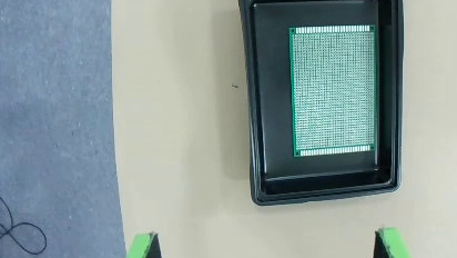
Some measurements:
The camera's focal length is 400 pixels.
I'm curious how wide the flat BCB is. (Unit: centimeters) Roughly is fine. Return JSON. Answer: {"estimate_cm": 8}
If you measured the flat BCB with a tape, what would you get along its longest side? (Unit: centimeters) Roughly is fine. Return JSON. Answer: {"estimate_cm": 12}
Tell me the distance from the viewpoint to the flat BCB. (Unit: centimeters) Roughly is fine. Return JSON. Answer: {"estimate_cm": 36}
